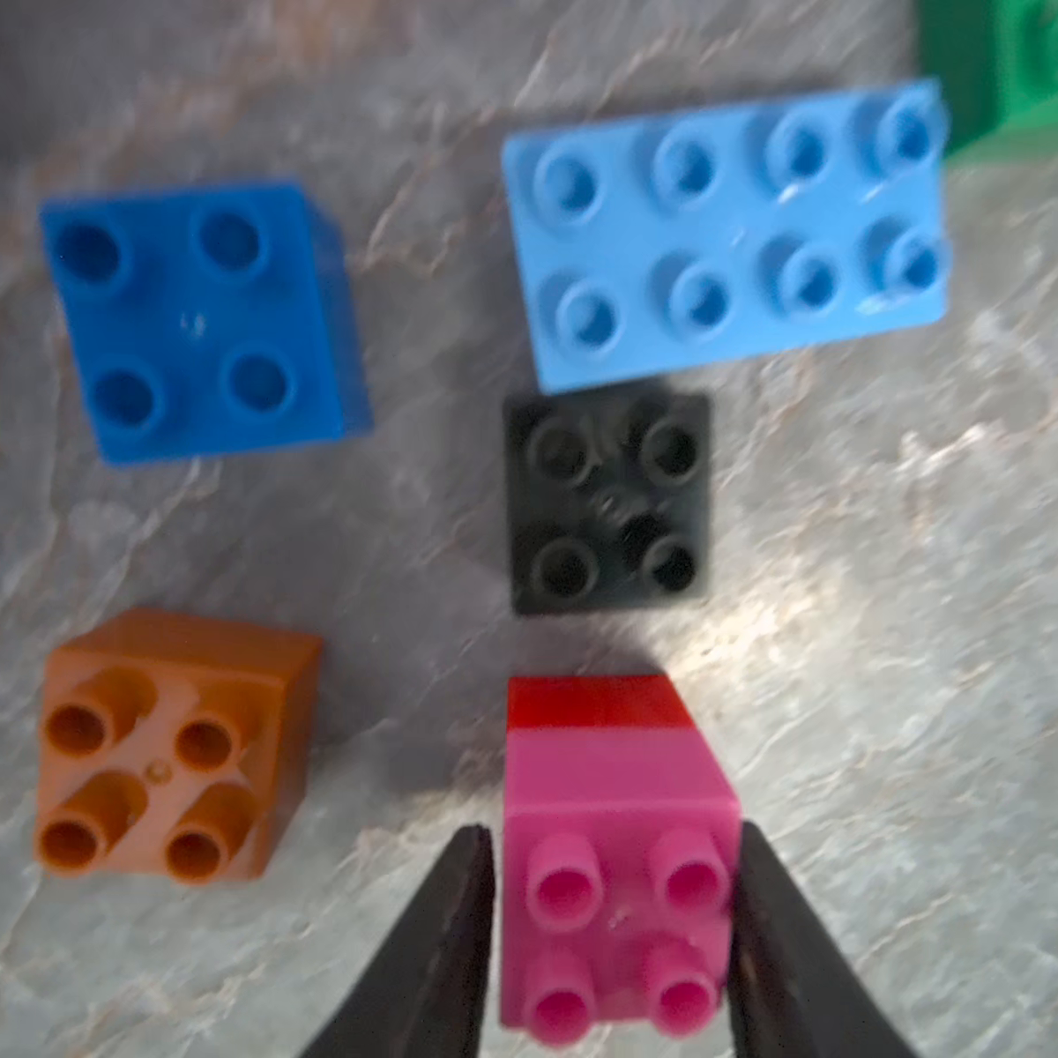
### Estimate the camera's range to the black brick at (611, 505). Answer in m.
about 0.090 m

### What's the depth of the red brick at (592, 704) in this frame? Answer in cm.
about 10.5 cm

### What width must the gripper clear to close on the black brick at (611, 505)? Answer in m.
about 0.031 m

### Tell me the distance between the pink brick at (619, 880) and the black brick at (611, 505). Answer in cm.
about 4.8 cm

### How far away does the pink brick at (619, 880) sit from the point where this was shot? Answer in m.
about 0.079 m

